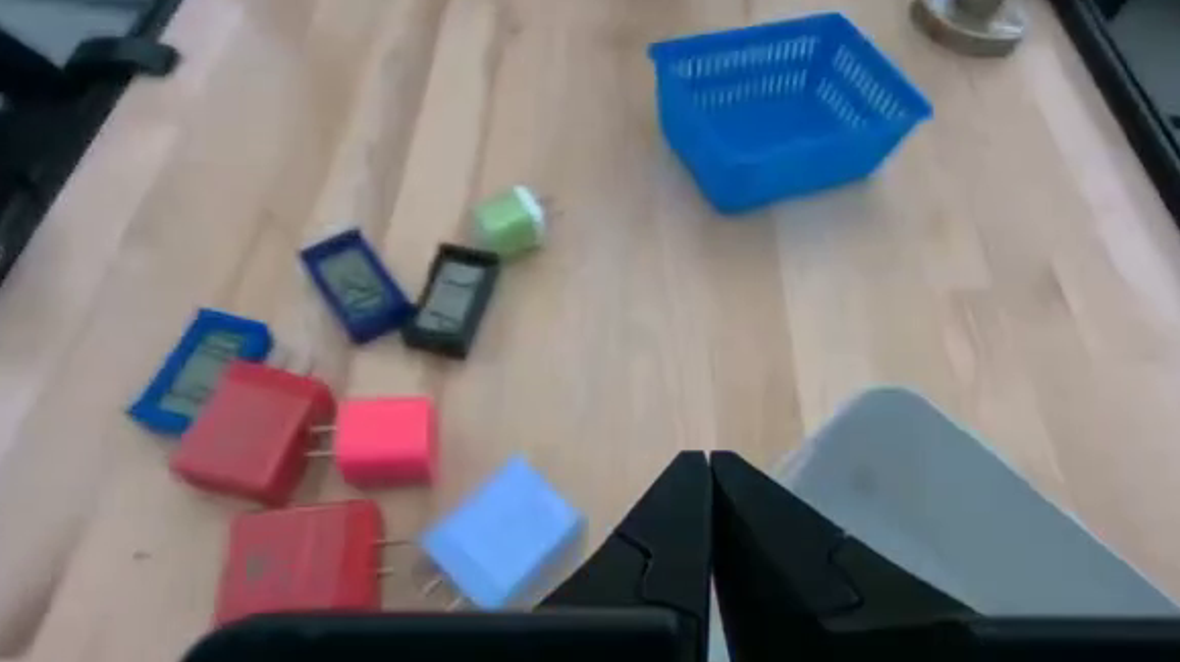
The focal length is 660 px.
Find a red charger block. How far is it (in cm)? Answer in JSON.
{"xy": [241, 453], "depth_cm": 27.6}
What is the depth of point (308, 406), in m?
0.292
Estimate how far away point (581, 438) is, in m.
0.330
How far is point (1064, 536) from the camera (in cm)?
26.0
